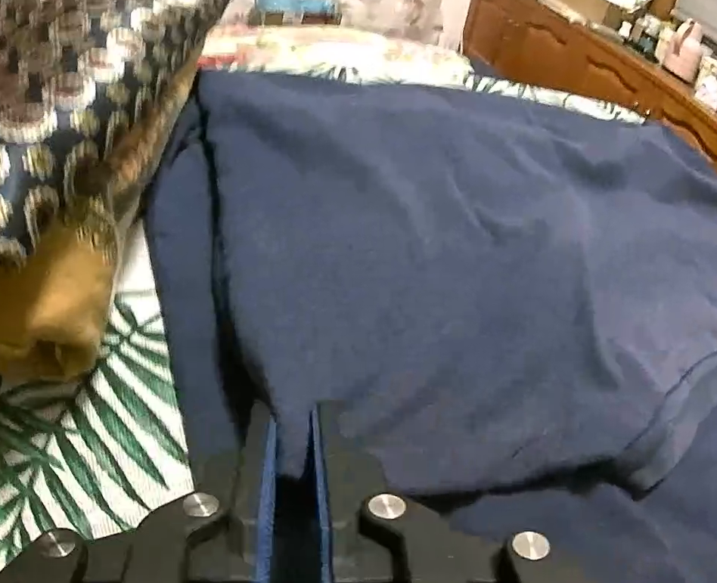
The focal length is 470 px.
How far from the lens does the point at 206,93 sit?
0.223 meters

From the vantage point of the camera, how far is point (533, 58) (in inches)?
65.65

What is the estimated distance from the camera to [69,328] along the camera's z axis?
0.101 m

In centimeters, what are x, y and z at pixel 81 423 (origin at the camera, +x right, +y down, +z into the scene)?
(-7.9, 3.8, 11.5)

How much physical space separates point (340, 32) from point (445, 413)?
1419 millimetres

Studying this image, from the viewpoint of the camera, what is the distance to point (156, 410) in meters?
0.125

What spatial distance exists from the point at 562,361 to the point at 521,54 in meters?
1.972

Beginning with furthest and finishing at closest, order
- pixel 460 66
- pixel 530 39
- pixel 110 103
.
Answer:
pixel 530 39, pixel 460 66, pixel 110 103

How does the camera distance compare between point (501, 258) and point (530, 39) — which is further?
point (530, 39)

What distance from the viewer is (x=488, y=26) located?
1869mm

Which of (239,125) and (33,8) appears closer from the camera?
(33,8)

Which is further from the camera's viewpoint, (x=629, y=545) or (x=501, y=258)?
(x=501, y=258)

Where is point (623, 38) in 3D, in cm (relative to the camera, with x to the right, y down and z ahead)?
(105.0, -95.6, 139.3)

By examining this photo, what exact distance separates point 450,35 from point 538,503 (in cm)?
231.6

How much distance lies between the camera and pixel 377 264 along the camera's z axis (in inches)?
6.53

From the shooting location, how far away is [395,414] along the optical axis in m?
0.130

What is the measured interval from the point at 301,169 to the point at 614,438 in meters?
0.161

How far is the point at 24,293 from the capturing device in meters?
0.090

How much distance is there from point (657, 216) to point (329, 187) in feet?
0.731

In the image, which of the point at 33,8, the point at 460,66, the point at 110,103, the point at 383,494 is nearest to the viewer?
the point at 383,494

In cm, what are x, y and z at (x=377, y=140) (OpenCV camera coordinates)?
(1.0, -7.2, 21.6)

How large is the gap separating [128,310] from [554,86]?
1.874m

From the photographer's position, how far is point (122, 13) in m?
0.131
